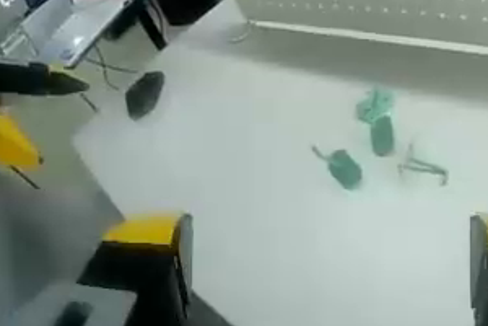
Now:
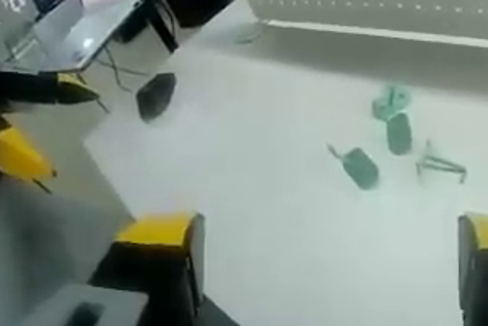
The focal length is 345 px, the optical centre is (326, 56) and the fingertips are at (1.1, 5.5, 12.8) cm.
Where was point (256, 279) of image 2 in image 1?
[242, 277]
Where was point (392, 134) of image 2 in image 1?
[376, 136]
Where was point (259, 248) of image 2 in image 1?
[245, 247]
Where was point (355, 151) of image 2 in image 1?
[339, 153]
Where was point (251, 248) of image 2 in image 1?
[237, 246]
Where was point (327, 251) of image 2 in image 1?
[312, 251]
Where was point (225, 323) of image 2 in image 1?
[213, 320]
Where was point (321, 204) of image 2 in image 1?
[305, 205]
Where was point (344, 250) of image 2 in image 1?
[328, 249]
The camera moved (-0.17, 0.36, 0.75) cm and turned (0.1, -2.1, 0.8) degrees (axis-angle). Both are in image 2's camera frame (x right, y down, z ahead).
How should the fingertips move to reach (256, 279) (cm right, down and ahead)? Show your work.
Match in image 1: (242, 277)
Lens distortion: too large to triangulate
Estimated depth ≈ 24.7 cm
Right of the camera ≈ -6.0 cm
Down from the camera ≈ 19.2 cm
Offset = (right, down, depth) − fingertips = (-6.0, 19.2, 24.7) − (1.1, 5.5, 12.8) = (-7.1, 13.7, 11.9) cm
Between the fingers? no
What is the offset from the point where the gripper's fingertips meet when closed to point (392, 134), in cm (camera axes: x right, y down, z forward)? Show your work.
Match in image 1: (376, 136)
Lens distortion: small
Without the rotation = (376, 136) rotated by (-0.1, 2.1, -0.8) degrees = (390, 136)
Shift in x = 390 − 392 = -2 px, too small to triangulate
Estimated depth ≈ 33.3 cm
Right of the camera ≈ 6.6 cm
Down from the camera ≈ 7.8 cm
Offset = (right, down, depth) − fingertips = (6.6, 7.8, 33.3) − (1.1, 5.5, 12.8) = (5.5, 2.3, 20.5) cm
Between the fingers? no
